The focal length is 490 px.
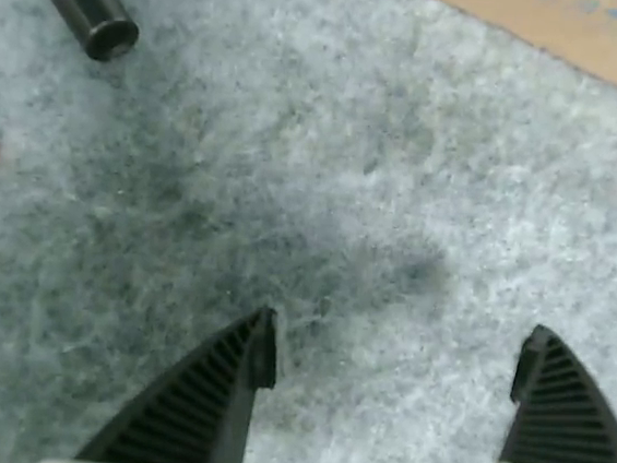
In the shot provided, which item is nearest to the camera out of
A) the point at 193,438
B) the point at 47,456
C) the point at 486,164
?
the point at 193,438

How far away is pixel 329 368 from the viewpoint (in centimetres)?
14.3

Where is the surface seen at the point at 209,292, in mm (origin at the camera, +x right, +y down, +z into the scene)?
(-29, 18, 144)

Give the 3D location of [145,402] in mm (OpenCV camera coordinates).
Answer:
(-29, 30, 89)

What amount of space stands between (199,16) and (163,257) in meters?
0.080

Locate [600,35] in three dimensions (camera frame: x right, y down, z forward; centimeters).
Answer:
(9.4, -6.3, 15.7)

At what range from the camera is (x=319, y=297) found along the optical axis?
146 mm

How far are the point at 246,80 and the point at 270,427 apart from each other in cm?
10.6

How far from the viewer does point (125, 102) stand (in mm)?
154

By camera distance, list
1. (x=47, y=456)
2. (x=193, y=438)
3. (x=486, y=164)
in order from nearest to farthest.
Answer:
(x=193, y=438), (x=47, y=456), (x=486, y=164)

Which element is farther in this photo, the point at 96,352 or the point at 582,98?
the point at 582,98

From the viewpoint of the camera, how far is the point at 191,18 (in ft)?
0.531

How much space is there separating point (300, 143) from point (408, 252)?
0.048 metres

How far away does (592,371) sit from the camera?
0.495 feet

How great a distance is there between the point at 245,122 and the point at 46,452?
0.354 ft

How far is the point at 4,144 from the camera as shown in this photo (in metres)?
0.149

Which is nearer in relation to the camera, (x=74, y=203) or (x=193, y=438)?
(x=193, y=438)

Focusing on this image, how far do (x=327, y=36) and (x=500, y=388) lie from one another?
0.408 feet

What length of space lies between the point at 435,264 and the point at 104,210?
101mm

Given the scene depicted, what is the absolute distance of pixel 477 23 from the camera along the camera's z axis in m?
0.171

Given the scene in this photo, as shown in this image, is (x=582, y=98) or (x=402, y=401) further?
(x=582, y=98)

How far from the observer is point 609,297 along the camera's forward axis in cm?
15.5

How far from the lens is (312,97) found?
0.523ft
